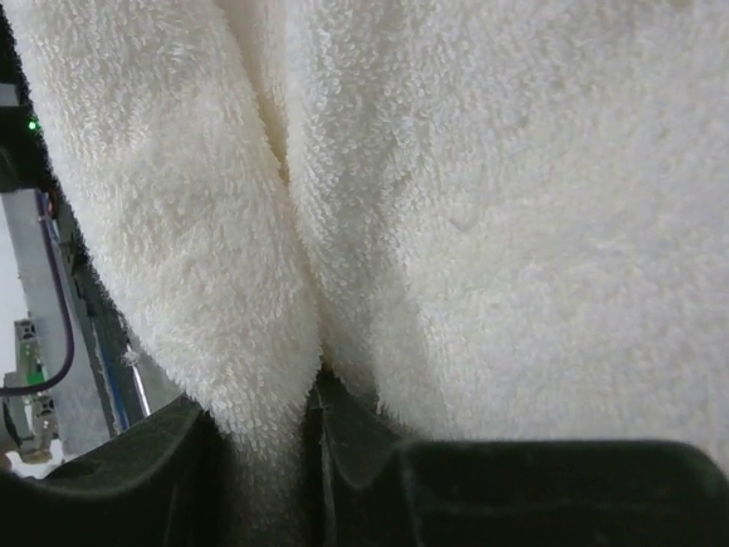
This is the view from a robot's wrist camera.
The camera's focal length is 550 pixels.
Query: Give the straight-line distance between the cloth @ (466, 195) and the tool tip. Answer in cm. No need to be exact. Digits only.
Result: 8
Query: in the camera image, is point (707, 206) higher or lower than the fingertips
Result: higher
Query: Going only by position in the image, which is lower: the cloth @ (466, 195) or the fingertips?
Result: the fingertips
